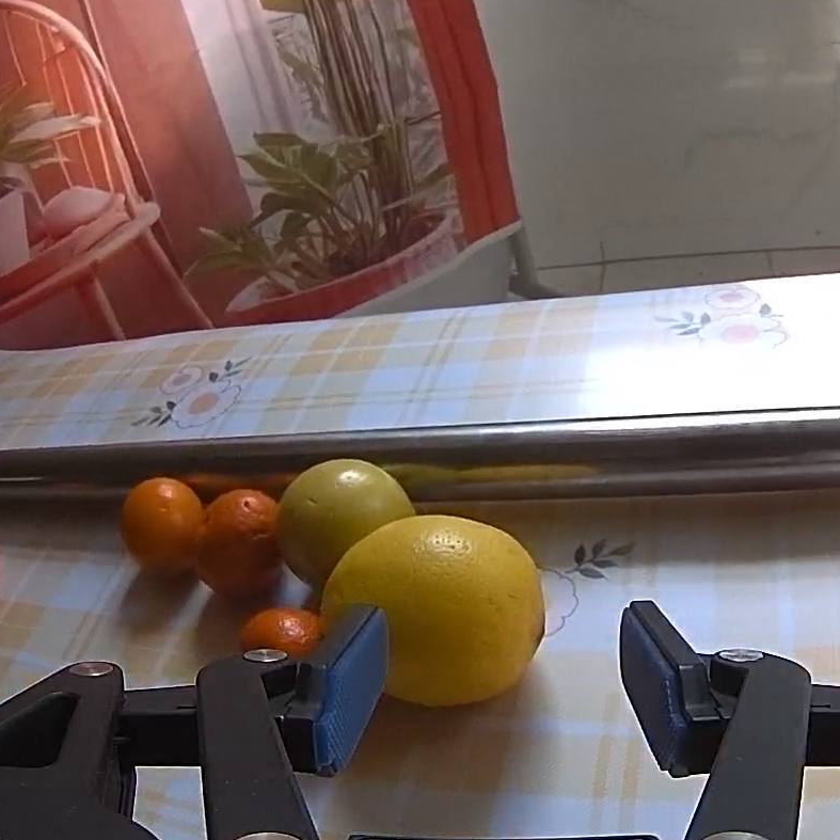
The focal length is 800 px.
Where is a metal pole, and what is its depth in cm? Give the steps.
Position in the image: (780, 449)
Edge pixels: (581, 420), (585, 495)
Size in the image = sqrt((585 - 581)^2 + (495 - 420)^2) = 75 px
Actual size ≈ 2.6 cm
Depth = focal length * actual size / size in the image = 800 * 2.6 / 75 = 27.7 cm
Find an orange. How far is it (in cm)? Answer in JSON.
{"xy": [163, 512], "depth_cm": 28.8}
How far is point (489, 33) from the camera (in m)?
1.167
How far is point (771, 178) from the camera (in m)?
1.261
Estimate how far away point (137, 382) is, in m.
0.442
